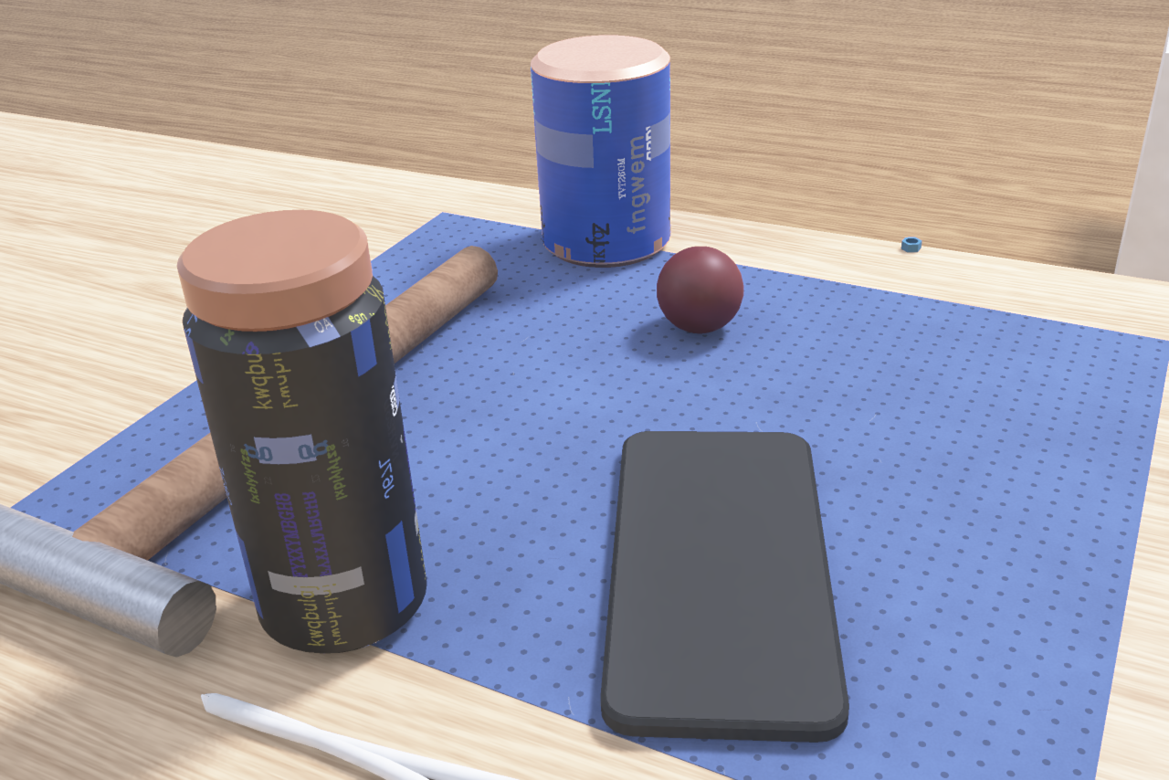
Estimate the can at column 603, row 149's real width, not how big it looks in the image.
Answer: Something like 0.072 m.
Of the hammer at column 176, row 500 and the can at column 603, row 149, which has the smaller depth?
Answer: Pretty sure it's the hammer.
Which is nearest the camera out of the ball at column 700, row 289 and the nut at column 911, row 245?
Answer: The ball is closest.
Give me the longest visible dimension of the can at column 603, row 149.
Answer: It's about 0.124 m long.
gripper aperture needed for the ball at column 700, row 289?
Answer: 0.042 m, roughly.
